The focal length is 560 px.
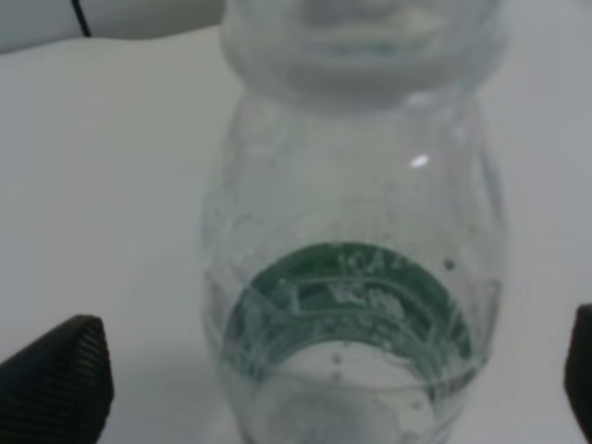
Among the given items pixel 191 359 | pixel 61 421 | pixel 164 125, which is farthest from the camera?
pixel 164 125

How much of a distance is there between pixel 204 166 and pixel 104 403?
0.534 ft

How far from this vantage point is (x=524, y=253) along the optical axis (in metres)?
0.236

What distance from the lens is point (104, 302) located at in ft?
0.690

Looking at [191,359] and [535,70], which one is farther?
[535,70]

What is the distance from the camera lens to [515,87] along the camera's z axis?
337mm

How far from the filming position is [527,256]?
234 mm

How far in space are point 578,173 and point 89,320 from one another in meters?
0.243

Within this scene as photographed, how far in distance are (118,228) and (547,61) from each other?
0.284m

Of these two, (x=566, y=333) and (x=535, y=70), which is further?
(x=535, y=70)

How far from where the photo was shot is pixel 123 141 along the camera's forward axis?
0.284 m

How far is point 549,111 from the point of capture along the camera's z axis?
0.318 metres

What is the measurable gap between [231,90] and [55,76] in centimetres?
10.2

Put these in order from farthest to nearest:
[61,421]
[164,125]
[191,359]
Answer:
[164,125] → [191,359] → [61,421]

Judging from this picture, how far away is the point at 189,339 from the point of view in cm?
20.0

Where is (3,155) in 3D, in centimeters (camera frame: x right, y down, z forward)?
(-14.4, -3.3, 27.3)

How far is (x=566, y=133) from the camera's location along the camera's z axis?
0.302 metres

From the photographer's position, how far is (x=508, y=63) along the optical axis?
1.179ft

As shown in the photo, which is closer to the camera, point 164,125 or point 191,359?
point 191,359

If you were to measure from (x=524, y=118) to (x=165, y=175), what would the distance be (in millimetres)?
196

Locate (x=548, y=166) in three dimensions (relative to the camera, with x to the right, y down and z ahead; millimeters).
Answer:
(122, -29, 280)

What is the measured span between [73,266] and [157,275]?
3.3 centimetres

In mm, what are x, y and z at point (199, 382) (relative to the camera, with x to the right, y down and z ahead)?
(-34, 52, 188)
